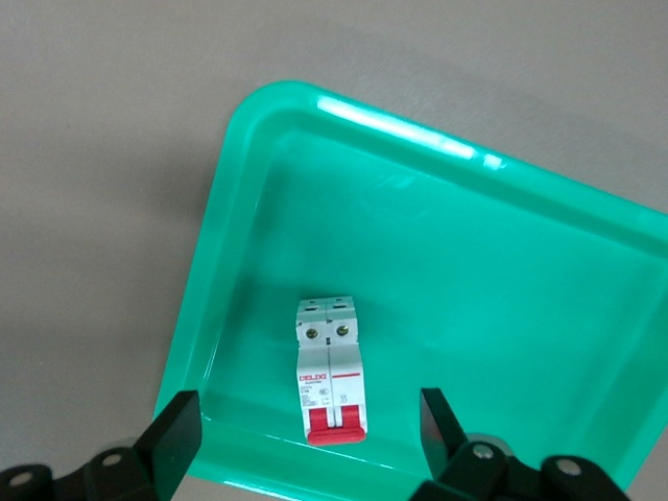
Need to know the nearer one: the green tray or the breaker. Answer: breaker
Exceeds 5.2 centimeters in width: the breaker? Answer: no
What's the overall length of the breaker? In centimeters, please. Answer: 8.5
